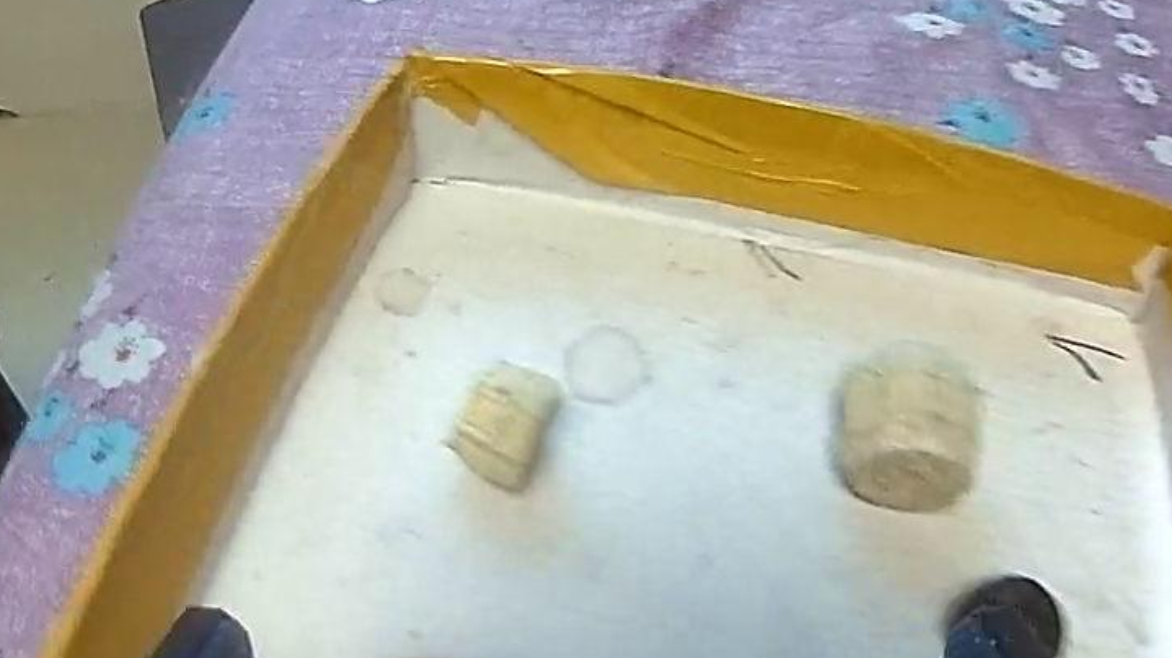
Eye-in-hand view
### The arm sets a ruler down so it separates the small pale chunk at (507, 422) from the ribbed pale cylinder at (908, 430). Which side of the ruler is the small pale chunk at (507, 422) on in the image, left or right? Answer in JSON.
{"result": "left"}

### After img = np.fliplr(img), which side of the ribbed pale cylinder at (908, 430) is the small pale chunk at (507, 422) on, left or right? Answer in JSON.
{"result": "right"}

